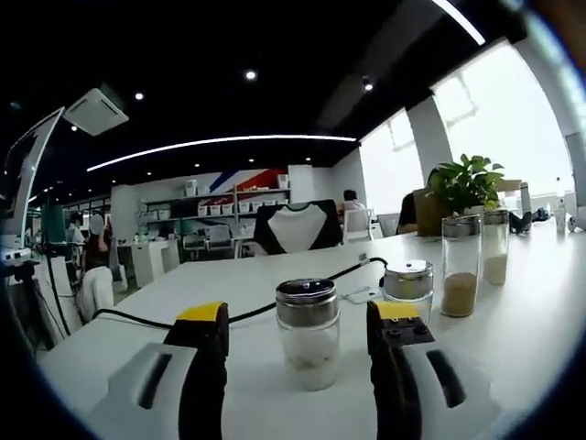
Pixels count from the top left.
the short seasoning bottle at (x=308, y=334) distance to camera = 0.111 meters
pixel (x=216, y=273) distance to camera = 0.547 meters
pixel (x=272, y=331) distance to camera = 0.213 meters
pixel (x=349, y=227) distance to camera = 2.420 meters
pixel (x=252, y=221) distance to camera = 4.673 meters
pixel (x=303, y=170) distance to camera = 5.263 meters
